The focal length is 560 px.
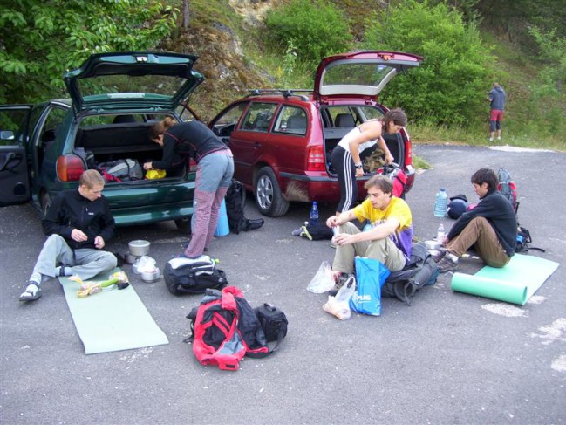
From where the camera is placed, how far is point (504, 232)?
5.81 metres

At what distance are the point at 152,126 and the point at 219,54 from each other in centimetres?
990

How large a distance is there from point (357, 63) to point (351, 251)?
9.33 feet

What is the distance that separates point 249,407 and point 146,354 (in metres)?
1.01

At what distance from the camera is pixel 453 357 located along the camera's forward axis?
4112 millimetres

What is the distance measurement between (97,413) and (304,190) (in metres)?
4.24

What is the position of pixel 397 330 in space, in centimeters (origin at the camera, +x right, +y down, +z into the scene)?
(93, 96, 453)

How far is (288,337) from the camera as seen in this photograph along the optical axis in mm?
4359

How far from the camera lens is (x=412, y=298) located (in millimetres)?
5171

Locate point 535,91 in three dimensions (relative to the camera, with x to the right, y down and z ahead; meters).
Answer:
(10.96, -5.25, 24.09)

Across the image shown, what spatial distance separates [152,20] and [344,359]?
533 inches

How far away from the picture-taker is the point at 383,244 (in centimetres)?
489

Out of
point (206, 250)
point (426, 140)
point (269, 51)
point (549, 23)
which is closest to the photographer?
point (206, 250)

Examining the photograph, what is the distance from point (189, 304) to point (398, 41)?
1672 centimetres

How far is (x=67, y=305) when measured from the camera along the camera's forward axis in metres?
4.85

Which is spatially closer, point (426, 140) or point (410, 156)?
point (410, 156)

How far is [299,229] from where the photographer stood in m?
7.14

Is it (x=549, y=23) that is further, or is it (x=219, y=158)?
(x=549, y=23)

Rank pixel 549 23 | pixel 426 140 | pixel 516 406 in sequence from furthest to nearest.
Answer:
pixel 549 23, pixel 426 140, pixel 516 406

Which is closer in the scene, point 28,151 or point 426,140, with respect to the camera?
point 28,151

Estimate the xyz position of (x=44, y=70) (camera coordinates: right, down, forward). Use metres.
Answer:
(-3.55, -2.11, 8.27)

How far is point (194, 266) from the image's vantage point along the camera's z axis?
5126 mm

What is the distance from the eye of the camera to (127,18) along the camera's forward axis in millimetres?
9268
